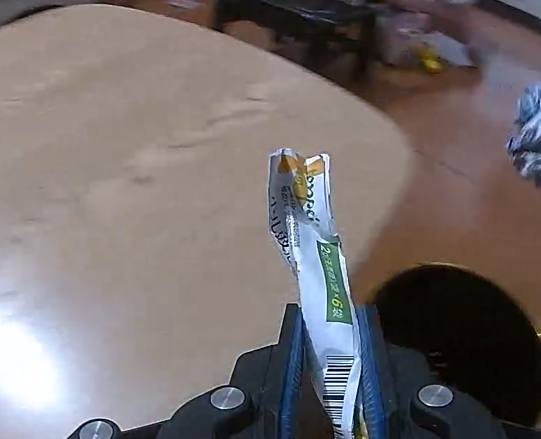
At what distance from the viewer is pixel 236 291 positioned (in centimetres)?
21.2

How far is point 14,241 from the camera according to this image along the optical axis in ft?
0.709

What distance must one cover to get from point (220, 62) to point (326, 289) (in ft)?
1.068

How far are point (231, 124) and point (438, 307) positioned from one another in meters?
0.370

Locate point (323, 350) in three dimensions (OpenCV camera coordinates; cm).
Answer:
(1.2, 3.2, 9.9)

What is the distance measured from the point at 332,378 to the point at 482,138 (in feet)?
4.289

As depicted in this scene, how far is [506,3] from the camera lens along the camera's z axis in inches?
100.46

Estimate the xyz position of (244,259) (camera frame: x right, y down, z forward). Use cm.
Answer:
(-1.4, 2.1, 22.6)

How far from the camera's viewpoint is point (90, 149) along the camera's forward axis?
0.911 feet

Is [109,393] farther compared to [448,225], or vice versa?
[448,225]

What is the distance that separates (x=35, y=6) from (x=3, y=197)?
32.52 inches

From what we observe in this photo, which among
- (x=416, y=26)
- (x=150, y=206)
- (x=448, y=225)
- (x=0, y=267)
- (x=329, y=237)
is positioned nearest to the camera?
(x=329, y=237)

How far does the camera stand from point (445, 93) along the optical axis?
1.387 metres

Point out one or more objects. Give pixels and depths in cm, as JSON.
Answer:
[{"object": "glossy table", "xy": [11, 357], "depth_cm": 16.9}]

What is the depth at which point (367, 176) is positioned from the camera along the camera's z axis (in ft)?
0.936

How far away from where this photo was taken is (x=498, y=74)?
1651 millimetres

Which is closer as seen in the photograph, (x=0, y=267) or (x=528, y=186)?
(x=0, y=267)

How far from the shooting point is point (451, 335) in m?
0.539
